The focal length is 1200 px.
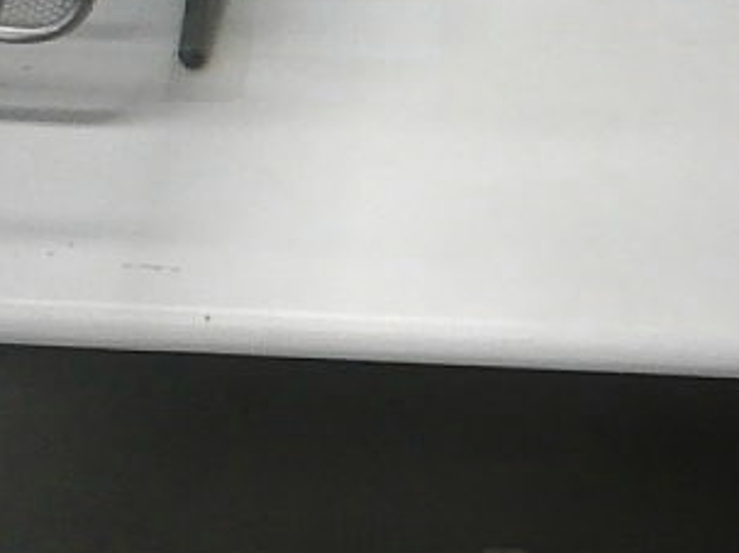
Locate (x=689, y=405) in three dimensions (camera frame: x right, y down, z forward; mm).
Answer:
(292, 118, 1077)

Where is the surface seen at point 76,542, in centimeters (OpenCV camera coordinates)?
(-27.2, 24.9, 113.9)

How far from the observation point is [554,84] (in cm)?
46.7

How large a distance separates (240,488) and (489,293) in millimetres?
768

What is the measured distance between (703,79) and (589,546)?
68.2 cm

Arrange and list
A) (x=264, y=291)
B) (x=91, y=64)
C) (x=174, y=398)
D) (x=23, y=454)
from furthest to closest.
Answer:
(x=23, y=454), (x=174, y=398), (x=91, y=64), (x=264, y=291)

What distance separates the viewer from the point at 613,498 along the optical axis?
42.40 inches

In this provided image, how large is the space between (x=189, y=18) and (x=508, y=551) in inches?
27.88

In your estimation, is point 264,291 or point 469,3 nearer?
point 264,291

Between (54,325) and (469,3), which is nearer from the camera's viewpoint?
(54,325)

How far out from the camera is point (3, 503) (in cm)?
116.6

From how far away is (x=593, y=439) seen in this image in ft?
3.61

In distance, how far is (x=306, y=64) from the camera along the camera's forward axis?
18.92 inches

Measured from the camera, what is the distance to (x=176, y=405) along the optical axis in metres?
1.07

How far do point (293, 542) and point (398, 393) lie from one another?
190 millimetres

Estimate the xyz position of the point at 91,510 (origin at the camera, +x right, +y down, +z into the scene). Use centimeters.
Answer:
(-26.2, 22.2, 115.3)

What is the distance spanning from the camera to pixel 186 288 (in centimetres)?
43.6

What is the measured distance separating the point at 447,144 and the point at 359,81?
4.6 cm

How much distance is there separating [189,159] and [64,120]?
0.05 metres

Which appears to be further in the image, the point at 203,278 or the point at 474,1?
the point at 474,1

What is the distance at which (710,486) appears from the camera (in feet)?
3.52

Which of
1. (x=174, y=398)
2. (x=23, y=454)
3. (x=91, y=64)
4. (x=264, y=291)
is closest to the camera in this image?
(x=264, y=291)

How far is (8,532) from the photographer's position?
1.15 meters
